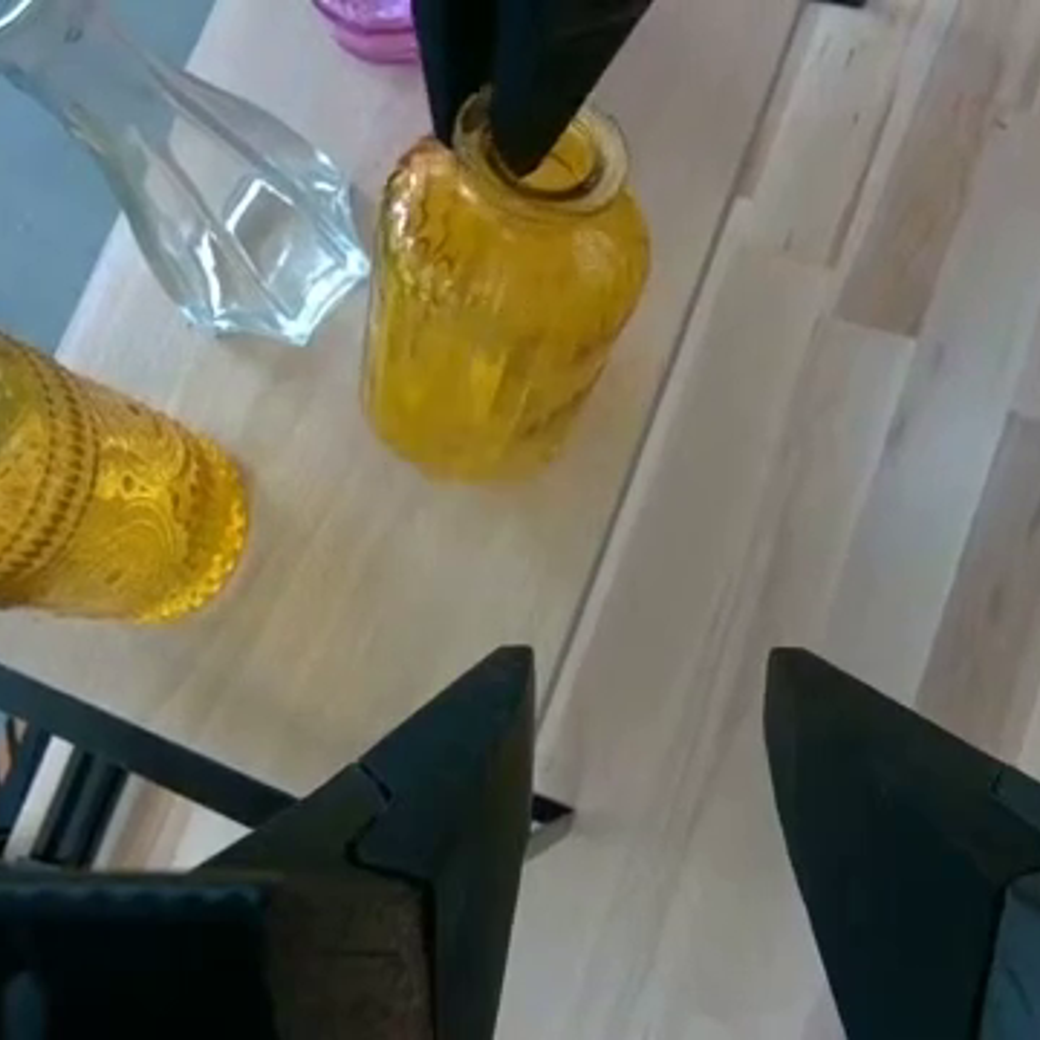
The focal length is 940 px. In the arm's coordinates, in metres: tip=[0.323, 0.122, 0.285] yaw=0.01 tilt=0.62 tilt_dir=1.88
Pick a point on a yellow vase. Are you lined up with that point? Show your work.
Yellow vase: at (509, 255)
Where the gripper would land, going straight down: (747, 736)
Gap right in the picture ≈ -0.035 m
Gap up in the picture ≈ 0.090 m
Picture right, in the arm's axes = (cos(yaw), sin(yaw)) = (cos(0.01), sin(0.01)) = (1.000, 0.010)
Picture up, in the arm's axes = (-sin(yaw), cos(yaw)) = (-0.010, 1.000)
Move = gap right × picture right + gap up × picture up = -0.035 × (1.000, 0.010) + 0.090 × (-0.010, 1.000) = (-0.036, 0.090) m
Target = tip + move = (0.323, 0.122) + (-0.036, 0.090) = (0.287, 0.212) m
Length of the move = √((-0.036)² + 0.090²) = 0.097 m
Lined up (within 0.02 m)? 0.097 ≥ 0.02, so no
